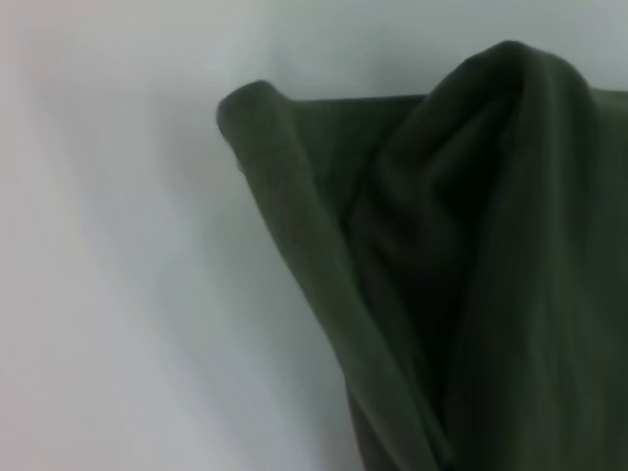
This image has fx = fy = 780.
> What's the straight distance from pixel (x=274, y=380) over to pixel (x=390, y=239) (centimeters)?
4.8cm.
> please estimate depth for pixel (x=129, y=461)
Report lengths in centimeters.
17.6cm.
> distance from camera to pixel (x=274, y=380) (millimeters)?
194mm.
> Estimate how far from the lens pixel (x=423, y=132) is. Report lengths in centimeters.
20.9cm.
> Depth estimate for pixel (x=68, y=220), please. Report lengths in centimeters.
18.5cm.
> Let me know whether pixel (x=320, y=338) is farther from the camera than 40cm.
No.
